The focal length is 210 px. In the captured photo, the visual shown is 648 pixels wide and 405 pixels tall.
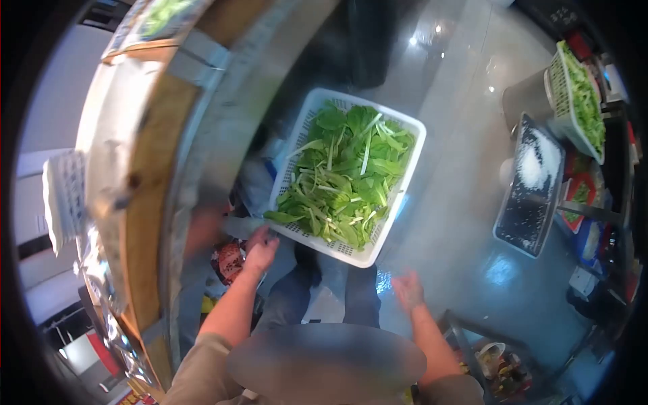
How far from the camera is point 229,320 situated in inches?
12.48

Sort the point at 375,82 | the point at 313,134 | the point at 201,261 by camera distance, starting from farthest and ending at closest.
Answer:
the point at 375,82, the point at 313,134, the point at 201,261

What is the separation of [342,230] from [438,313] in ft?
3.091

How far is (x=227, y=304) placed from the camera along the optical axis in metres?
0.338

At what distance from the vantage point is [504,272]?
0.928 m

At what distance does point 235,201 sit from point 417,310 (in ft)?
2.649

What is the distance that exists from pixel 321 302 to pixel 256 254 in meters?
0.840

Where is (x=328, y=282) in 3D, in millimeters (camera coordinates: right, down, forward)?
(-23, 393, 1122)

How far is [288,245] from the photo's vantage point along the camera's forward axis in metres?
1.287

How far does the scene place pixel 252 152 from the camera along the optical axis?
2.437ft

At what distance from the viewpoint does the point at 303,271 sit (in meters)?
0.954

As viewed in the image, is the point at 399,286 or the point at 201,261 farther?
the point at 399,286

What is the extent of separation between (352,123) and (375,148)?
0.109 metres

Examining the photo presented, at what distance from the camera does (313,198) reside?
2.280 feet

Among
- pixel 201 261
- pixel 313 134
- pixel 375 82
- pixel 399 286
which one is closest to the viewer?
pixel 201 261

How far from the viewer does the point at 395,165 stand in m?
0.639

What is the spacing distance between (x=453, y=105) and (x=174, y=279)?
1.284 meters

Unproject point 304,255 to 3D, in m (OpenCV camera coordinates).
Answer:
(-0.144, 0.220, 1.043)

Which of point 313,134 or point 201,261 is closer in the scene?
point 201,261

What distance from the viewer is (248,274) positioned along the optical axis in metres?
0.403

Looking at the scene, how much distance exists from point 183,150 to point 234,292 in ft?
0.917

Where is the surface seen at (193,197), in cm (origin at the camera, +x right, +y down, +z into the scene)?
(-22.5, -2.4, 28.4)
